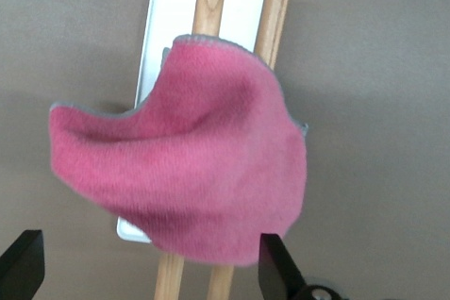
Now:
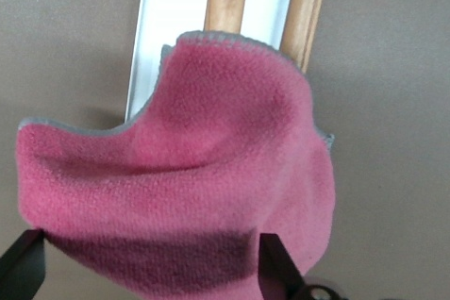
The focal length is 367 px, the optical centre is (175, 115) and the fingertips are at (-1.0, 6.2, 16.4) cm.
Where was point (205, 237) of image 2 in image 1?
[190, 184]
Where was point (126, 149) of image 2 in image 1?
[133, 127]
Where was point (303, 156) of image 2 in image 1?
[277, 137]
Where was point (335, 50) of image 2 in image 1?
[312, 55]
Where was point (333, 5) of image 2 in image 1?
[310, 16]
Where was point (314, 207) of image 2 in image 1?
[284, 177]
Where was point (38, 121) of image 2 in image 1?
[65, 104]
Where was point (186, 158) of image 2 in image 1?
[178, 128]
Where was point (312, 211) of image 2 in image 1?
[282, 180]
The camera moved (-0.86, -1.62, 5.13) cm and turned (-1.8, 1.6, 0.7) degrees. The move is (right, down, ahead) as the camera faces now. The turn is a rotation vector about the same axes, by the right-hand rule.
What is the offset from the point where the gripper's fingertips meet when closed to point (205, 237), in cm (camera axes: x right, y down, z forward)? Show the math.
Same point in image 1: (190, 184)
Lens distortion: small
Corrected for the turn = (190, 184) rotated by (1.8, -1.6, -0.7) degrees = (180, 172)
Disparity in y = 172 - 237 = -65 px
Pixels from centre = 172 - 115 = 57 px
Depth = (focal length * move down - pixels from centre * move ahead) / disparity = (367 * (-1.62) - 57 * 5.13) / (-65) = (-594.54 - 292.41) / (-65) = -886.95 / (-65) = 13.6 cm
Right of the camera = (x - centre x) * depth / focal length = (205 - 175) * 13.6 / 367 = 1.1 cm
Down from the camera = (y - centre y) * depth / focal length = (237 - 115) * 13.6 / 367 = 4.5 cm
From the fingertips = (right, down, depth) - fingertips = (1.1, 4.5, 13.6) - (-1.0, 6.2, 16.4) = (2.1, -1.7, -2.8) cm
Would the fingertips close on that exact spot? no
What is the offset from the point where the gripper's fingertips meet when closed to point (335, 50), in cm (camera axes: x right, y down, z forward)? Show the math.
Same point in image 1: (312, 55)
Lens distortion: small
Corrected for the turn = (312, 55) rotated by (1.8, -1.6, -0.7) degrees = (300, 42)
Disparity in x = 300 - 335 = -35 px
Pixels from centre = 300 - 175 = 125 px
Depth = (focal length * move right - pixels from centre * move ahead) / disparity = (367 * (-0.86) - 125 * 5.13) / (-35) = (-315.62 - 641.25) / (-35) = -956.87 / (-35) = 27.3 cm
Right of the camera = (x - centre x) * depth / focal length = (335 - 175) * 27.3 / 367 = 11.9 cm
Down from the camera = (y - centre y) * depth / focal length = (50 - 115) * 27.3 / 367 = -4.8 cm
From the fingertips = (right, down, depth) - fingertips = (11.9, -4.8, 27.3) - (-1.0, 6.2, 16.4) = (12.9, -11.0, 10.9) cm
Would the fingertips close on that exact spot? no
